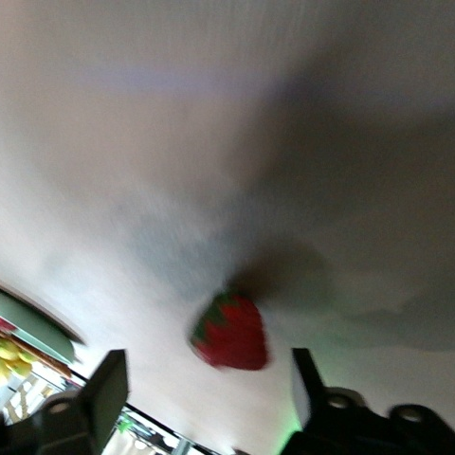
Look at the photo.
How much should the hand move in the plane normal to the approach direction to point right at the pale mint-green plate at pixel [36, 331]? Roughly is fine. 24cm to the left, then 10cm down
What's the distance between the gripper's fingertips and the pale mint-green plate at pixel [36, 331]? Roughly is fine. about 39cm
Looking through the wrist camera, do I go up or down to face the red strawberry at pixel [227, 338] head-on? up
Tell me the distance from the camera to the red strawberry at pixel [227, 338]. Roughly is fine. about 16cm
